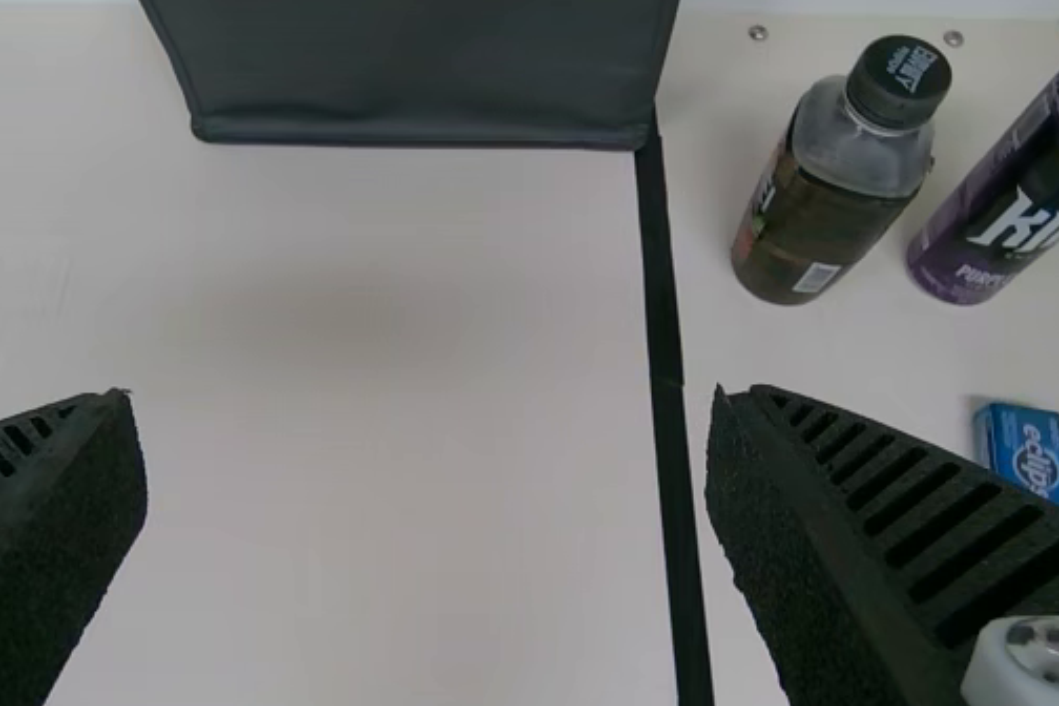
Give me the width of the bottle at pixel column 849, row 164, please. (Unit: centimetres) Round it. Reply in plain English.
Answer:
Width-wise, the bottle at pixel column 849, row 164 comes in at 7cm.
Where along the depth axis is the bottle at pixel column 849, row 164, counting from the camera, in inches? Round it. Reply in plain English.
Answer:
From the lens, the bottle at pixel column 849, row 164 is about 15in away.
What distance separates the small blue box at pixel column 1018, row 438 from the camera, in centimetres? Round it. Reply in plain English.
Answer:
The camera is separated from the small blue box at pixel column 1018, row 438 by 44cm.
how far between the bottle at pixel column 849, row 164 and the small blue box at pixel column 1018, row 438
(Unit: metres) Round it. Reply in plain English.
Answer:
The small blue box at pixel column 1018, row 438 lies at a distance from the bottle at pixel column 849, row 164 of about 0.19m.
